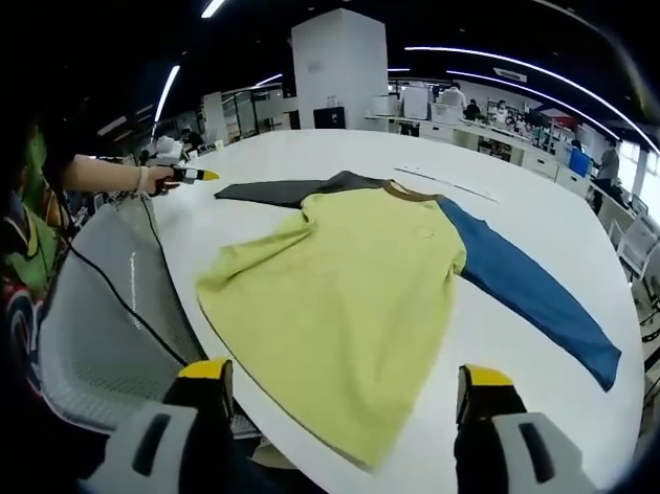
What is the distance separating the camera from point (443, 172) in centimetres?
53.6

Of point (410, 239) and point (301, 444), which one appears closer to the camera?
point (301, 444)

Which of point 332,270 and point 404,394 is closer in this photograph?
point 404,394

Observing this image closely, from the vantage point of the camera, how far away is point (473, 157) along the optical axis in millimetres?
703

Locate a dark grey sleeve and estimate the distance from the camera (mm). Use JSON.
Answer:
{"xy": [272, 192], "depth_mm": 496}

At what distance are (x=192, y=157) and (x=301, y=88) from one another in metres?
2.25

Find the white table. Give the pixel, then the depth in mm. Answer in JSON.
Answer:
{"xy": [309, 152], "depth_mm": 807}

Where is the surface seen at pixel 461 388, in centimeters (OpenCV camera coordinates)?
(6.3, 6.8, 7.6)

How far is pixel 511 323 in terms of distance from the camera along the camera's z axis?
0.17 metres

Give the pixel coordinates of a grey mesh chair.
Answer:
(110,309)

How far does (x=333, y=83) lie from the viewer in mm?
2332

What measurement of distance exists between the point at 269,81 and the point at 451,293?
6487 mm

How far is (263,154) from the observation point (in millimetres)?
898

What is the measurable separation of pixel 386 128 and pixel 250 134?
13.384ft

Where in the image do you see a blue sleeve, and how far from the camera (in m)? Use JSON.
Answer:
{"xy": [529, 298], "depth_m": 0.183}

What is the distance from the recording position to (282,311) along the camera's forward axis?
222 millimetres

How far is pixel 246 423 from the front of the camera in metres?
0.13

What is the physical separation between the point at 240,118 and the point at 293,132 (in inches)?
192.02

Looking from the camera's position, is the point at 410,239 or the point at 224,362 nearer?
the point at 224,362

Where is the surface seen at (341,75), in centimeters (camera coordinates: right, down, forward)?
(10.2, -222.4, 222.4)

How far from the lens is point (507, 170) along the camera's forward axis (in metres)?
0.61
